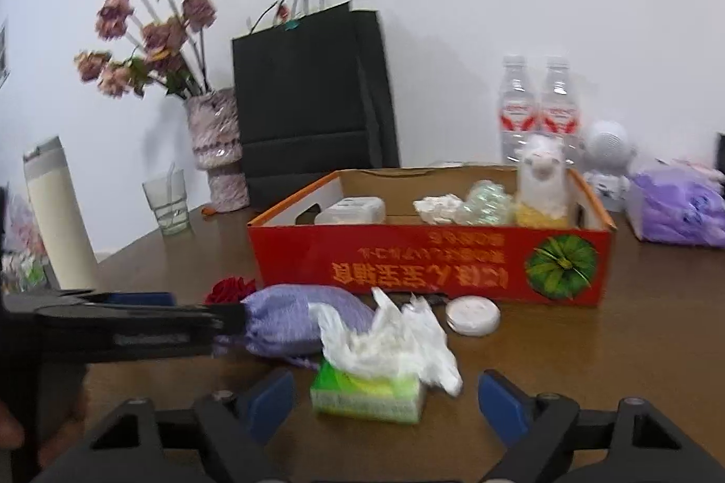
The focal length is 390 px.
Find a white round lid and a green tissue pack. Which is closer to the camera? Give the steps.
White round lid: at (471, 316), depth ≈ 28.7 cm
Green tissue pack: at (343, 394), depth ≈ 21.5 cm
Comparison: 21.5 < 28.7
Closer: green tissue pack
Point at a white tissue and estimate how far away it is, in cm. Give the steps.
Pixel: (405, 342)
Opposite edges: (379, 377), (393, 303)
Size in pixels = √((393 - 379)² + (377 - 303)²) = 75 px
Real size ≈ 4.5 cm
Depth = focal length × real size / size in pixels = 390 × 4.5 / 75 = 23.4 cm
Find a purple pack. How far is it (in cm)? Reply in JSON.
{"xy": [674, 205], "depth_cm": 35.9}
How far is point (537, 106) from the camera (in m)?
0.490
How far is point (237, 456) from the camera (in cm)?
6.5
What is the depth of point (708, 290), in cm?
28.4
